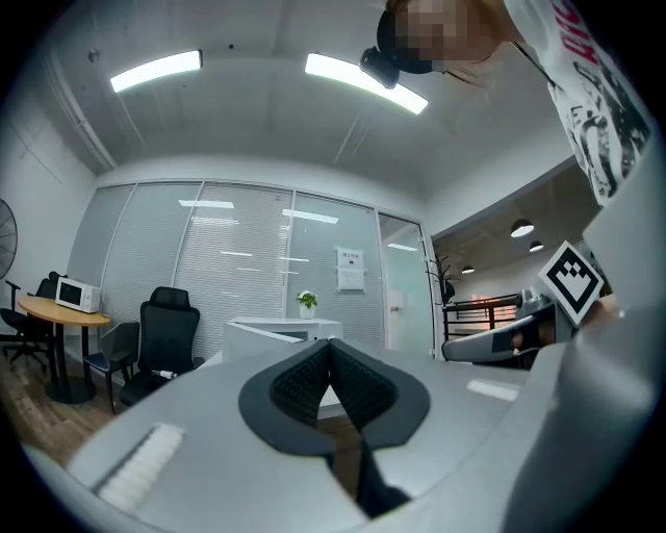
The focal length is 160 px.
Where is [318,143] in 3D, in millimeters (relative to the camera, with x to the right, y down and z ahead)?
(-160, -1890, 2109)

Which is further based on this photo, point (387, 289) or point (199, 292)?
point (387, 289)

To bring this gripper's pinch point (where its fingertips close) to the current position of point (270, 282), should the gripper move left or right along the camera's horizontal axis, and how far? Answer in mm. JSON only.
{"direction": "left", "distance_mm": 567}

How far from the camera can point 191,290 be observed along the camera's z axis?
1.151 m

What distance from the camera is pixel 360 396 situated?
6.8 cm

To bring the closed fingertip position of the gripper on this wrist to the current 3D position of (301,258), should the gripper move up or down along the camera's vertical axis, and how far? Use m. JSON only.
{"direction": "up", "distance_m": 0.099}

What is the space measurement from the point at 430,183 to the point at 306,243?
8.779 ft

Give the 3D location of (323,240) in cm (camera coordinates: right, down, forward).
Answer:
(-6.8, -24.9, 173.8)

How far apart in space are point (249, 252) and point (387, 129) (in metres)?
2.634

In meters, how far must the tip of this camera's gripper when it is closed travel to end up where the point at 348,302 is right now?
1.579

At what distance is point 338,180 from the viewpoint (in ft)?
6.797

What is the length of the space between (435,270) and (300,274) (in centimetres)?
208.5

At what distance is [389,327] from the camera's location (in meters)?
1.691

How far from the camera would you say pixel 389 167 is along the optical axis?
8.368ft

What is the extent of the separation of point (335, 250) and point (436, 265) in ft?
5.588

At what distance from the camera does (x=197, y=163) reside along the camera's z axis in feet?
4.691

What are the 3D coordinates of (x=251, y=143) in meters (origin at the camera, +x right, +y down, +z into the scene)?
(-1.102, -1.702, 1.762)

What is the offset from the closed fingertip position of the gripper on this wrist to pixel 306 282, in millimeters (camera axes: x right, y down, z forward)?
(-235, 142, 1436)

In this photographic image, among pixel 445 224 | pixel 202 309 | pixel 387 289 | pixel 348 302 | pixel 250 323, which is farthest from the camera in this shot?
pixel 445 224

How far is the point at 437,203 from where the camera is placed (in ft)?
7.681

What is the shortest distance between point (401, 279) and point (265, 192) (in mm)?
2068

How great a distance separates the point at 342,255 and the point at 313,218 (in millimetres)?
554

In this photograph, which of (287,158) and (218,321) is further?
(287,158)

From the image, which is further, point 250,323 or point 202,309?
point 202,309

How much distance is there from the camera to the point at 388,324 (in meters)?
1.704

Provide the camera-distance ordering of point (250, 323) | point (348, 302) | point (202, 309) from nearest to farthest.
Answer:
point (250, 323)
point (202, 309)
point (348, 302)

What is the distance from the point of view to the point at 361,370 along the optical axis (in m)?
0.071
